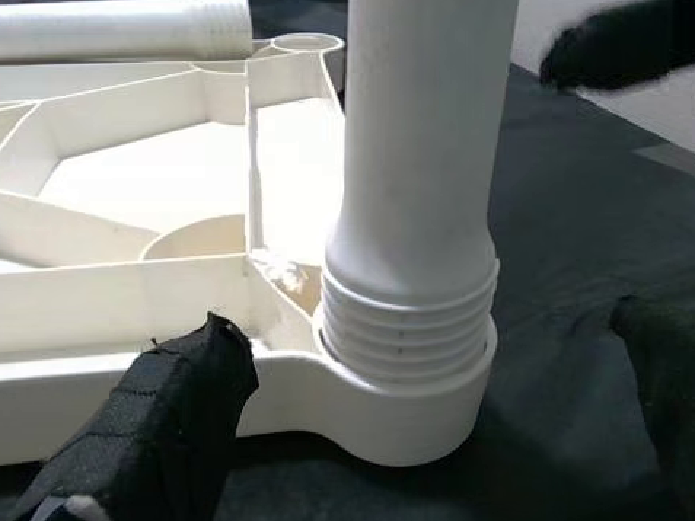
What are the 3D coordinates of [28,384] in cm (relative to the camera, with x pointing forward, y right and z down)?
(15.7, -8.2, 3.2)

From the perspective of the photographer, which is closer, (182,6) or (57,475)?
(57,475)

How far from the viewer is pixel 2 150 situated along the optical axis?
29.9cm

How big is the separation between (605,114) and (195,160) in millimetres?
288

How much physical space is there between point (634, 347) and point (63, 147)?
0.352m

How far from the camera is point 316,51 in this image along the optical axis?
426 millimetres

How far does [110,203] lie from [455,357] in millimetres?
223

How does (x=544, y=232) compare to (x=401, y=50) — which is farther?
(x=544, y=232)

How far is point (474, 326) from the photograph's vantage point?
156 mm

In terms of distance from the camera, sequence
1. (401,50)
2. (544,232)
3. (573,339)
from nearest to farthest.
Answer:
(401,50)
(573,339)
(544,232)

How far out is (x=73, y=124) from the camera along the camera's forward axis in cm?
36.4

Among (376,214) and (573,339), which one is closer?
(376,214)

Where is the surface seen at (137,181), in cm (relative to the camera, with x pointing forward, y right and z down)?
(33.5, -11.4, -4.3)

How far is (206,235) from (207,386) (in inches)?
6.07

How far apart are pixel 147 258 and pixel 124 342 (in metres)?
0.032

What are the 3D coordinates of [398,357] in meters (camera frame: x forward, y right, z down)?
(0.155, 0.013, 0.026)

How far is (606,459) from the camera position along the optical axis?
17.5 cm

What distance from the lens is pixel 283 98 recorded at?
0.432 metres

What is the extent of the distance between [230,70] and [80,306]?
246mm

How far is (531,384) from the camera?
202mm

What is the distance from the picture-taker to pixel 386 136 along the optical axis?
134mm

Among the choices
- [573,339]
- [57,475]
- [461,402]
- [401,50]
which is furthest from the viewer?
[573,339]

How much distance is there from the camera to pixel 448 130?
0.132 metres
